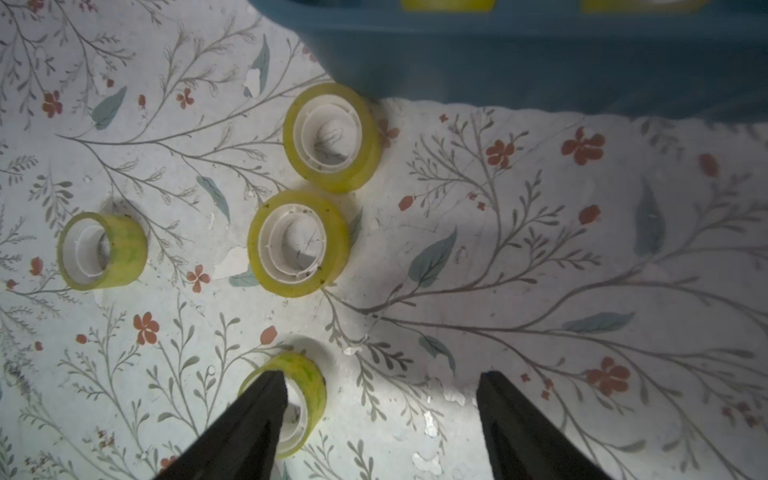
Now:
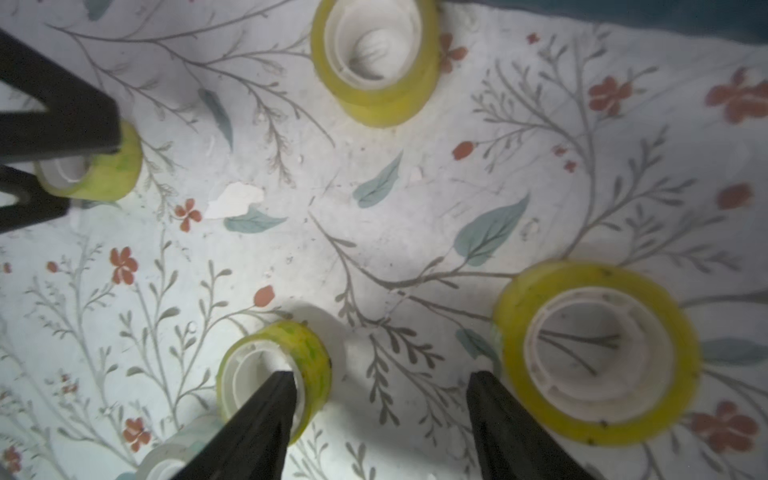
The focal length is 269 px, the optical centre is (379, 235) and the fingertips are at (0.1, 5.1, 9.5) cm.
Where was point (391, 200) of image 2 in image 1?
[359, 246]
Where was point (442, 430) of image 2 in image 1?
[419, 417]
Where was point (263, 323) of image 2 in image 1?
[269, 357]
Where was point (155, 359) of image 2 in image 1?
[181, 403]
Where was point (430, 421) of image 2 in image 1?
[409, 412]
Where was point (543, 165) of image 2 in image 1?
[462, 207]
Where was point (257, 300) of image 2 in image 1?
[263, 339]
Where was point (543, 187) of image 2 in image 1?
[465, 223]
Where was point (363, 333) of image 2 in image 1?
[350, 352]
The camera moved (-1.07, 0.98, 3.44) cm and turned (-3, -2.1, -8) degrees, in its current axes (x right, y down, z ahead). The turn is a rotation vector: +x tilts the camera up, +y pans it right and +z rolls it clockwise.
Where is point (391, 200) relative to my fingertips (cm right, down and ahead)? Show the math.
Match in image 1: (359, 246)
Lens distortion: small, but non-square pixels can throw off triangulation
Depth ≈ 10.9 cm
Right of the camera = (x − centre x) × depth ÷ focal length = (391 − 379) × 10.9 ÷ 269 = 0.5 cm
Down from the camera = (y − centre y) × depth ÷ focal length = (200 − 235) × 10.9 ÷ 269 = -1.4 cm
From the fingertips = (right, down, depth) − fingertips = (0.5, -1.4, 10.9) − (0.1, 5.1, 9.5) = (0.4, -6.5, 1.4) cm
Is that point where the fingertips would close? no
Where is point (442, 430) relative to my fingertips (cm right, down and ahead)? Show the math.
Match in image 1: (419, 417)
Lens distortion: small
Corrected for the turn = (419, 417) rotated by (3, 2.1, 8) degrees = (404, 402)
Parallax in x = 404 − 442 = -38 px
Pixels from centre = 404 − 379 = 25 px
Depth = (focal length × move right − pixels from centre × move ahead) ÷ parallax = (269 × (-1.07) − 25 × 3.44) ÷ (-38) = (-287.83 − 86) ÷ (-38) = -373.83 ÷ (-38) = 9.8 cm
Right of the camera ≈ 2.3 cm
Down from the camera ≈ 6.6 cm
From the fingertips = (right, down, depth) − fingertips = (2.3, 6.6, 9.8) − (0.1, 5.1, 9.5) = (2.2, 1.5, 0.3) cm
Is that point where the fingertips would close? maybe
